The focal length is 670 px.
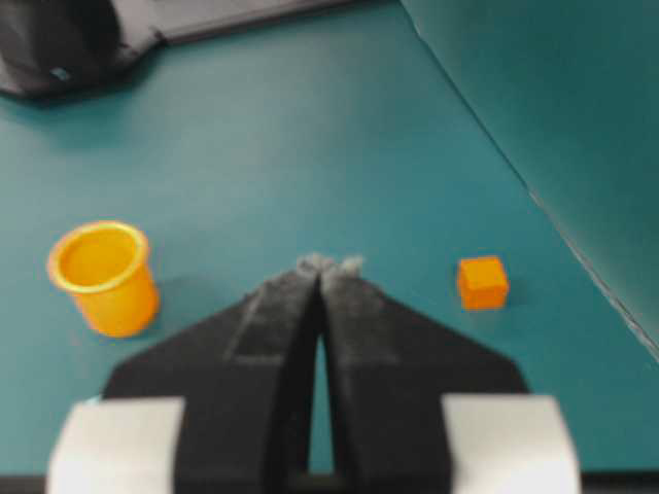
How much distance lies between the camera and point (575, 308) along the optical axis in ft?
1.49

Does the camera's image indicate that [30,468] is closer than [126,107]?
Yes

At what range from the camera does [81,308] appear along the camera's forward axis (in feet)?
1.43

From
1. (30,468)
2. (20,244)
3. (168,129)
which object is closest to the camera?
(30,468)

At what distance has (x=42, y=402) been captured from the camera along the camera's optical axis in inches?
16.60

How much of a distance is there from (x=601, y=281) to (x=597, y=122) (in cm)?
11.1

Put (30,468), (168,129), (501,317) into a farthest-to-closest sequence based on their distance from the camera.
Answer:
(168,129) > (501,317) > (30,468)

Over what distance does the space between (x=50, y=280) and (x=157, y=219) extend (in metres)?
0.09

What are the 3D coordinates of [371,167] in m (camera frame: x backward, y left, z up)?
(-0.569, -0.039, 0.076)

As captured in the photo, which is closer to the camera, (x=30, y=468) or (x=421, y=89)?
(x=30, y=468)

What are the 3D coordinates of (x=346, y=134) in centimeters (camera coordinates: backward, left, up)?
(-60.3, -1.9, 11.0)

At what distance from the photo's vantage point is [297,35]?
0.73 meters

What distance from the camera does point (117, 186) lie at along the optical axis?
1.861ft

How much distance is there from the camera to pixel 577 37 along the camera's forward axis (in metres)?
0.47

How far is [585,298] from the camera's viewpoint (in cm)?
45.8

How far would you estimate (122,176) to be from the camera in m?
0.58

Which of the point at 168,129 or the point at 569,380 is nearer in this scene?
the point at 569,380

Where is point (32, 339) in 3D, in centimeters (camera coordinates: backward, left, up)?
(-45.8, 20.0, -5.7)

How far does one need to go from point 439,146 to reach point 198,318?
0.863ft

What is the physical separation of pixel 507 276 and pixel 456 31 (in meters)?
0.28

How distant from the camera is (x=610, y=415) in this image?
0.40m

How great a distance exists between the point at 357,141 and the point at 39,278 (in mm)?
286
